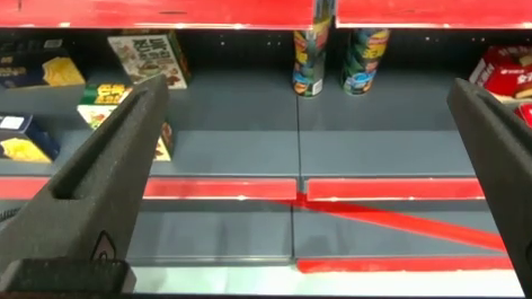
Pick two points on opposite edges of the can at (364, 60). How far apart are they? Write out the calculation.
Actual size ~ 6.0 cm
Endpoints: (345, 56), (378, 63)
Size in pixels = sqrt((378 - 345)**2 + (63 - 56)**2) = 34 px
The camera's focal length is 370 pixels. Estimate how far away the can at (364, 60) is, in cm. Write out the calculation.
Depth = focal length * actual size / size in pixels = 370 * 6.0 / 34 = 65.3 cm
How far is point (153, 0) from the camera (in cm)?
33.0
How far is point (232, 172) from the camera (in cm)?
61.7
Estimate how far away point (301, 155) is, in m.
0.64
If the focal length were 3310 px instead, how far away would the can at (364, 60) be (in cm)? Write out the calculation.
Depth = focal length * actual size / size in pixels = 3310 * 6.0 / 34 = 584.1 cm
